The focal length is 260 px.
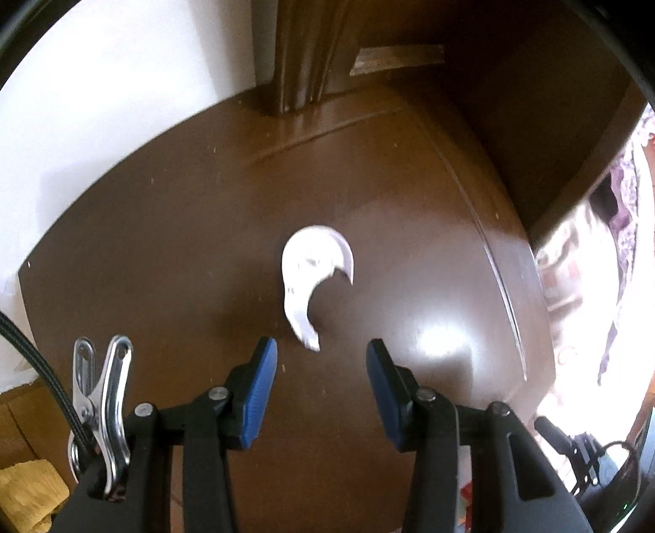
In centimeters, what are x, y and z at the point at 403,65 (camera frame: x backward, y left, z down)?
(-15.7, -6.3, -16.6)

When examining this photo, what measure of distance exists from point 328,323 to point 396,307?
4.6 centimetres

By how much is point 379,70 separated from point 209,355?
0.237m

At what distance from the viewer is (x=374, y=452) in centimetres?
15.6

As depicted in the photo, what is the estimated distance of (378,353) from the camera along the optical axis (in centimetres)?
10.0

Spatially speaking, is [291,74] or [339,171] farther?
[339,171]

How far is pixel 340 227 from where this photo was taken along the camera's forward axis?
0.523ft

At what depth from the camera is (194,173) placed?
5.80 inches

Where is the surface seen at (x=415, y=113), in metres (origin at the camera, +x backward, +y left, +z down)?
(-0.177, -0.073, -0.126)

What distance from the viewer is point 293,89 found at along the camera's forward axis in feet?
0.447

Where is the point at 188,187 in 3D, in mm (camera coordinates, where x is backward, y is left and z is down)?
(-146, 91, -53)

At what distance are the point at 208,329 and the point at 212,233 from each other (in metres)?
0.059

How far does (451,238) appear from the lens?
173 mm

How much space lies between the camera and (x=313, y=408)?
5.92 inches

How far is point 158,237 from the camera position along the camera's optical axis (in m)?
0.141

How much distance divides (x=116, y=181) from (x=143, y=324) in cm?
11.0

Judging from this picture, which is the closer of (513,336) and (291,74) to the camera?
(291,74)

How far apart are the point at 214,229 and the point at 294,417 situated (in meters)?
0.133

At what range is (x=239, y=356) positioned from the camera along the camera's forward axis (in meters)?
0.144

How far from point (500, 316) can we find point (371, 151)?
0.553 ft

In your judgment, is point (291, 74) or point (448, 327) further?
point (448, 327)
